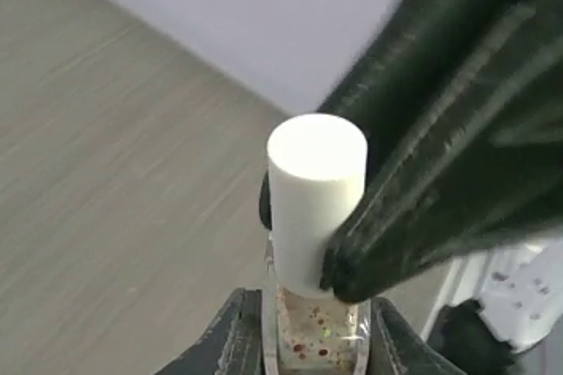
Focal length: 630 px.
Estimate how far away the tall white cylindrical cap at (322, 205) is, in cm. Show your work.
Real size ≈ 1.3 cm
Edge pixels: (271, 205), (355, 205)
Size in pixels = 355 − 271 = 84 px
Distance = focal length × real size ÷ size in pixels = 630 × 1.3 ÷ 84 = 9.8 cm
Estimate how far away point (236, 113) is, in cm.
85.8
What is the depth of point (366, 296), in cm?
10.9
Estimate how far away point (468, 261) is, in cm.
84.8
